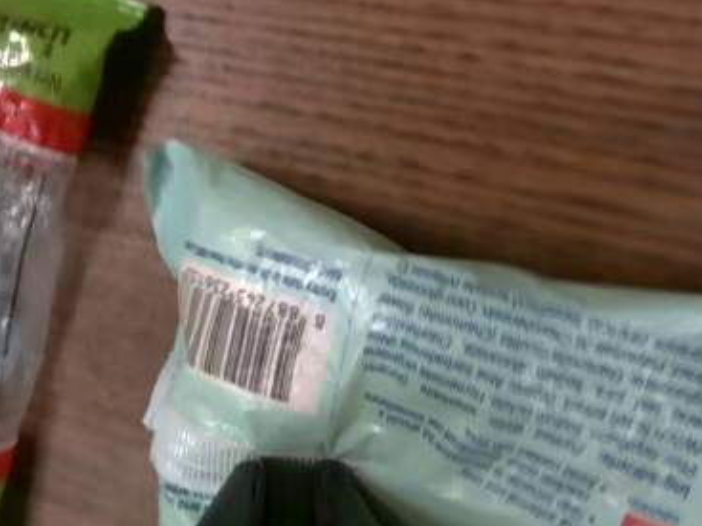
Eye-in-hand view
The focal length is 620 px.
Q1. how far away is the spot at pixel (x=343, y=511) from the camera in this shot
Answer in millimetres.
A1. 75 millimetres

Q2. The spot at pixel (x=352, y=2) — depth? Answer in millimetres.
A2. 107 millimetres

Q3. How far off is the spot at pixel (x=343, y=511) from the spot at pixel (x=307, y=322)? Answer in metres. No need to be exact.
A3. 0.03 metres

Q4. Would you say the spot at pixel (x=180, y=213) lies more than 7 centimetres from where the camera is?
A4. yes

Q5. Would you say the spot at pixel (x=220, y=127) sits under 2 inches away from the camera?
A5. no

